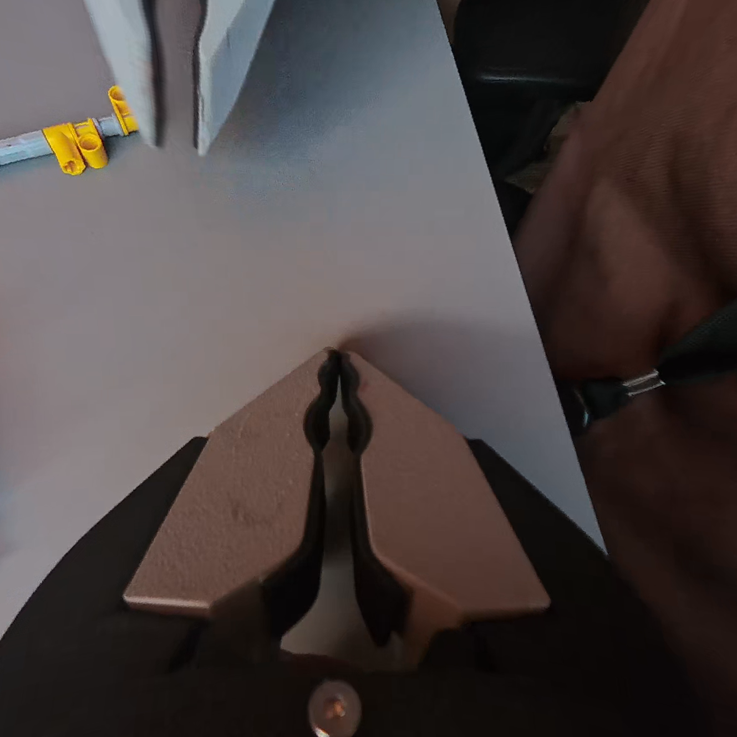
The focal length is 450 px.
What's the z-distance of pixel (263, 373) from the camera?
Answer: approximately 0.148 m
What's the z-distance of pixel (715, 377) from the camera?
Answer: approximately 0.160 m
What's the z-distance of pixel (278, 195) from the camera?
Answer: approximately 0.169 m
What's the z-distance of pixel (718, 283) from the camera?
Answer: approximately 0.168 m
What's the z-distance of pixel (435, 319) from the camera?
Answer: approximately 0.169 m
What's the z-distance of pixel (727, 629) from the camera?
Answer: approximately 0.155 m
